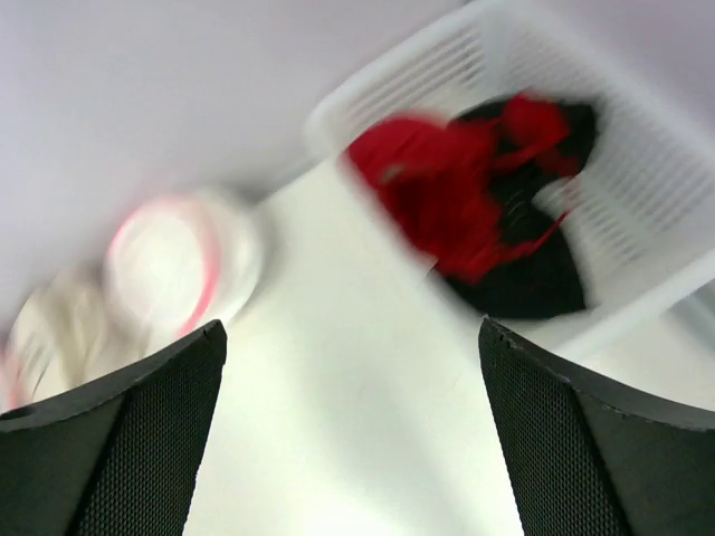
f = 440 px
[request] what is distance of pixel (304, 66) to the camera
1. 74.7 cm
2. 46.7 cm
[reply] 2
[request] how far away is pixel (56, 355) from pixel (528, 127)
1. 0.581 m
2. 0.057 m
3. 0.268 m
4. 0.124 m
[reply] 1
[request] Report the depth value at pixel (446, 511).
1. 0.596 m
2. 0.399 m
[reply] 2
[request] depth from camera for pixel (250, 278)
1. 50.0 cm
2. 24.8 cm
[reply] 1
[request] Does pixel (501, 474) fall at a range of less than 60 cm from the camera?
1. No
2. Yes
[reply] 2
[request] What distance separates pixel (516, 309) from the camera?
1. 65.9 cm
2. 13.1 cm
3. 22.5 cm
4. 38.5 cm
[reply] 4
